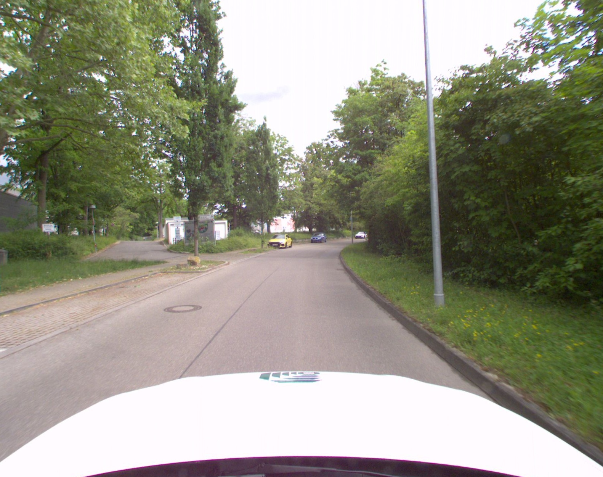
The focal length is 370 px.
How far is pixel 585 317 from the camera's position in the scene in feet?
17.8

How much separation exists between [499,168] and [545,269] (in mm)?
2245

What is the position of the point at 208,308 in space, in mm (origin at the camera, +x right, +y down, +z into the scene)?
(-1971, 1444, 7675)

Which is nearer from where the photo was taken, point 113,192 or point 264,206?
point 264,206

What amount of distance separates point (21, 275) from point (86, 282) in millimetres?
3311

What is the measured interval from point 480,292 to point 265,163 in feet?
77.1

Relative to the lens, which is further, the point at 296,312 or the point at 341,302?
the point at 341,302

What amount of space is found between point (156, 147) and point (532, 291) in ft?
41.9

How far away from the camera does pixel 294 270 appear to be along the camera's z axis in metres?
15.9

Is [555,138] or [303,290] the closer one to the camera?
[555,138]

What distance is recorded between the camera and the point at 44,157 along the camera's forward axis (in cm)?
2662

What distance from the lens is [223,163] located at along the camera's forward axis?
17.2 meters

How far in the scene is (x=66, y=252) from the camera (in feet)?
72.5

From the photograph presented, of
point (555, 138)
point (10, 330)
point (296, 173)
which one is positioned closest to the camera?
point (10, 330)

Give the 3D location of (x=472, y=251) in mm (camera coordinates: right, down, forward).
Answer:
(4368, 324, 9734)

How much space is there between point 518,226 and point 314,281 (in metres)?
5.99

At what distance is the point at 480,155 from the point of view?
26.7 ft

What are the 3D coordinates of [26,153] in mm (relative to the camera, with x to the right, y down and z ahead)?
(-19326, -5856, 24924)

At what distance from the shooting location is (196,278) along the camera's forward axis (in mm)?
13063

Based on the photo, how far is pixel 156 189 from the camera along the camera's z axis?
62409 mm

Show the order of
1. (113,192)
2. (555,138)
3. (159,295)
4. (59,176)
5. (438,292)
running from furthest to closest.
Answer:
(113,192) > (59,176) > (159,295) > (438,292) > (555,138)

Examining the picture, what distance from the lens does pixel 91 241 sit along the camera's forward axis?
112ft

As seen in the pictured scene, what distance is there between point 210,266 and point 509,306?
41.2ft
